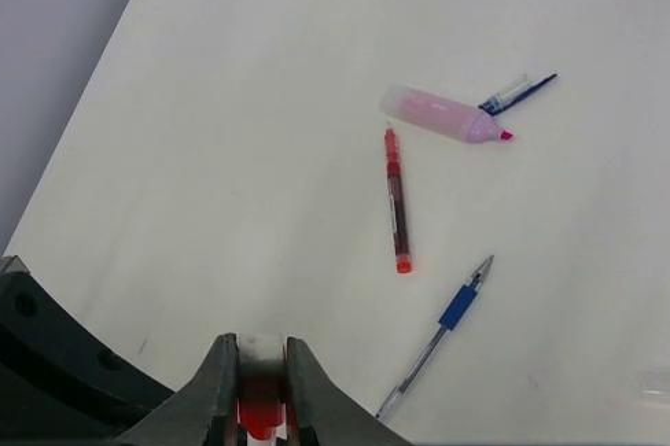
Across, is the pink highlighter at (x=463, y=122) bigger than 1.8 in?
no
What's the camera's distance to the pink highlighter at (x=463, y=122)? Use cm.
Depth: 36.9 cm.
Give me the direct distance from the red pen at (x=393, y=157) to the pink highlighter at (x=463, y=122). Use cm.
About 5.3 cm, straight-line.
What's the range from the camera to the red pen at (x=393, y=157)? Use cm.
39.5 cm from the camera.
